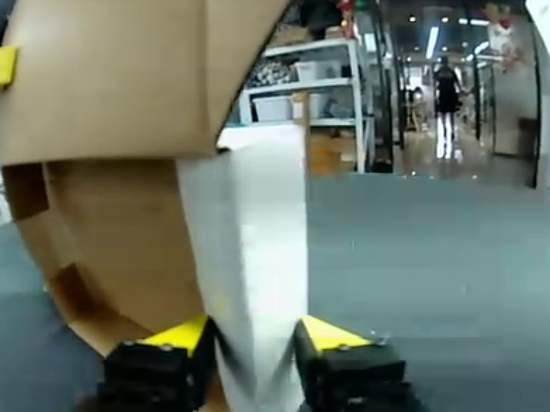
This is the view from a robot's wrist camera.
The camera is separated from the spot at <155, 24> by 2.5 in.
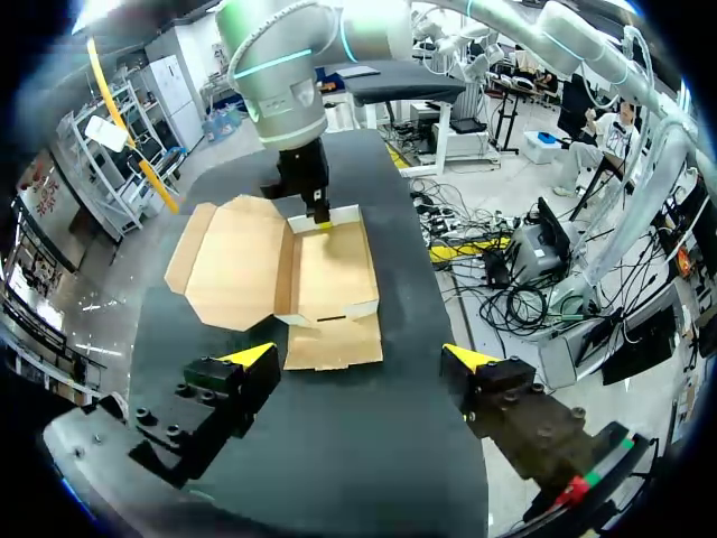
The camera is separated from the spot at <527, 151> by 70.9 in.
